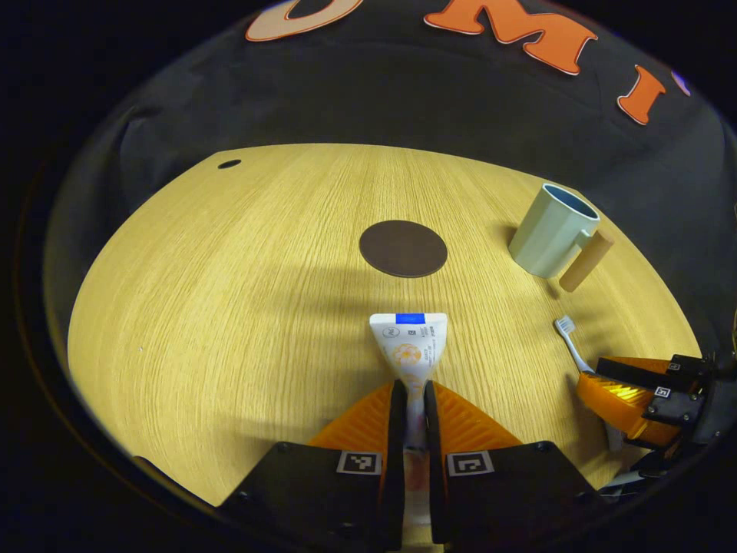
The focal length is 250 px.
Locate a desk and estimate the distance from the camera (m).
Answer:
(229, 308), 0.180 m

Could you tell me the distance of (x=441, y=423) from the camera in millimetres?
86

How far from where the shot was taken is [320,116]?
427 millimetres

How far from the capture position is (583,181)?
1.486 ft

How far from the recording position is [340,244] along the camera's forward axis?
0.238 meters

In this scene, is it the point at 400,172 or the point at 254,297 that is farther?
the point at 400,172

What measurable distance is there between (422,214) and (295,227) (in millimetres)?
151

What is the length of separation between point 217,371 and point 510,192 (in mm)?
512

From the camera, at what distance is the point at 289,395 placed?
0.455ft

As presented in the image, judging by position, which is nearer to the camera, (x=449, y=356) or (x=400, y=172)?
(x=449, y=356)

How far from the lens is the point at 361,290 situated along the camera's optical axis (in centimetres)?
20.1

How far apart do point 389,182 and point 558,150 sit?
0.480 m

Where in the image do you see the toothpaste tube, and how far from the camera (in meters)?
(410, 342), 0.119 meters

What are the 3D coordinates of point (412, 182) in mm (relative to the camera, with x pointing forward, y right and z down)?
(352, 63, -167)

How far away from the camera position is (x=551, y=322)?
183 mm

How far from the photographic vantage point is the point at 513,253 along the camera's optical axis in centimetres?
24.1

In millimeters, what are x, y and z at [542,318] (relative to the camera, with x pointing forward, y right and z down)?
(186, 162, 45)

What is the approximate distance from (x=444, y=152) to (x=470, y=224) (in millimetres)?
344

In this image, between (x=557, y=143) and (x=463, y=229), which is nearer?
(x=463, y=229)
